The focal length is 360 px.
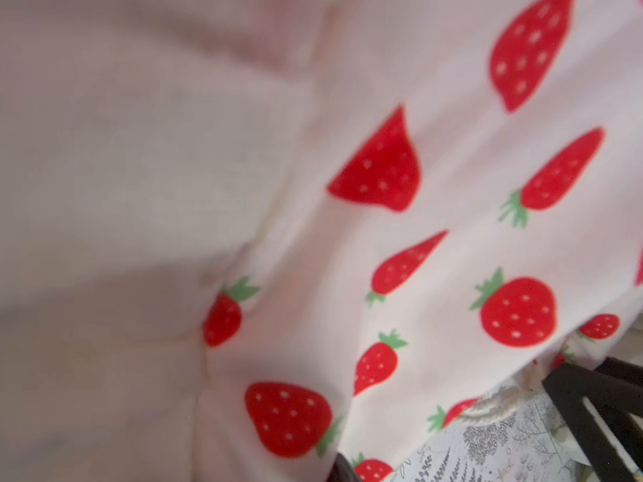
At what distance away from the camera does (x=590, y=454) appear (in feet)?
0.65

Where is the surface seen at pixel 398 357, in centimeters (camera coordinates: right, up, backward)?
(1.9, -2.9, -10.1)

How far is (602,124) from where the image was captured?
83mm

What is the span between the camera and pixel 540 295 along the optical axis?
0.10m

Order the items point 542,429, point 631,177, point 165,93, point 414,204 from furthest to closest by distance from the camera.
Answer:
point 542,429 > point 631,177 > point 414,204 > point 165,93

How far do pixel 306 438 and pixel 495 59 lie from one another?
0.235ft

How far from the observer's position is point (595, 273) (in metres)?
0.10

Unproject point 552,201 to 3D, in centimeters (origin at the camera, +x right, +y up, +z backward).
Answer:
(4.9, 0.8, -9.1)

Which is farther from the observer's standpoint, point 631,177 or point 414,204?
point 631,177

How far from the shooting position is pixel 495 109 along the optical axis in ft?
0.22

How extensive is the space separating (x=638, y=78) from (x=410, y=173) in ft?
0.15

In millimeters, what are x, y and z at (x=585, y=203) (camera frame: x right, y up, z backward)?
(57, 8, -94)

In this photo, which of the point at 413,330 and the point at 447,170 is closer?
the point at 447,170

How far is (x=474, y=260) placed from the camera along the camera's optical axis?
0.09m

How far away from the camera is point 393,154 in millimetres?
63

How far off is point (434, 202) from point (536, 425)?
1.159 ft

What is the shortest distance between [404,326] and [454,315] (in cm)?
1.3

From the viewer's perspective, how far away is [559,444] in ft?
1.14

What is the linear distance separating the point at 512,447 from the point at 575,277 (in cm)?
28.6

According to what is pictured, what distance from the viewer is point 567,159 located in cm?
8.5

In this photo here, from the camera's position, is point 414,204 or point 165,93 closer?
point 165,93

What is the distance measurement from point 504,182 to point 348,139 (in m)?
0.04

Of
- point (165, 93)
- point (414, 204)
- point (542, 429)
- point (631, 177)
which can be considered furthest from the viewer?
point (542, 429)
